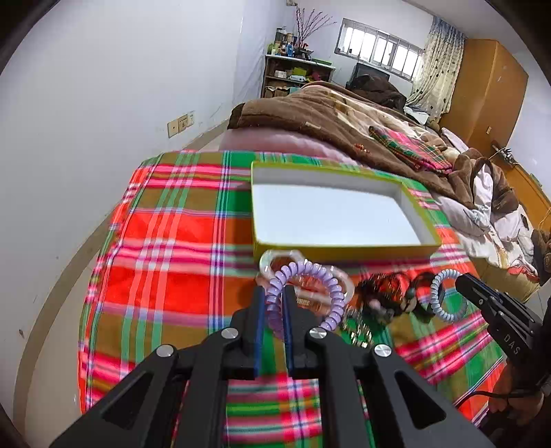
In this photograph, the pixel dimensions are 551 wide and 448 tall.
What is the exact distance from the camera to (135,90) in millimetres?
613

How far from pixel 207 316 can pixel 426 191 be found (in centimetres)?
52.4

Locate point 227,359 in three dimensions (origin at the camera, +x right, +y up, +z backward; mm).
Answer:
(-17, -45, -68)

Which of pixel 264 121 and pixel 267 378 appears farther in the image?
pixel 264 121

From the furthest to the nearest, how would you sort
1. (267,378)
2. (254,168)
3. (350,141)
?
(350,141), (254,168), (267,378)

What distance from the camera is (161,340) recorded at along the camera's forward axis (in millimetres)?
152

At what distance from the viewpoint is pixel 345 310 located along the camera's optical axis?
19.6 centimetres

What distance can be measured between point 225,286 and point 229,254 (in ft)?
0.126

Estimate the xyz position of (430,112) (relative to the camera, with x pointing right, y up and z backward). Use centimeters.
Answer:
(192.3, 151.4, -169.6)

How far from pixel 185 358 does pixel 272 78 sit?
250.3 cm

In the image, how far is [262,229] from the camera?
0.252 meters

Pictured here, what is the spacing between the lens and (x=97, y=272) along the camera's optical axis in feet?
0.578

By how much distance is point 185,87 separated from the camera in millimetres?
918

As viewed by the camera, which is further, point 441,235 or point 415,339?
point 441,235

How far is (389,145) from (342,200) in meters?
0.547

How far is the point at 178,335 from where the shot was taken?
159 mm

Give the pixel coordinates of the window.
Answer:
(379, 48)

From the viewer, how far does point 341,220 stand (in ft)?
0.929
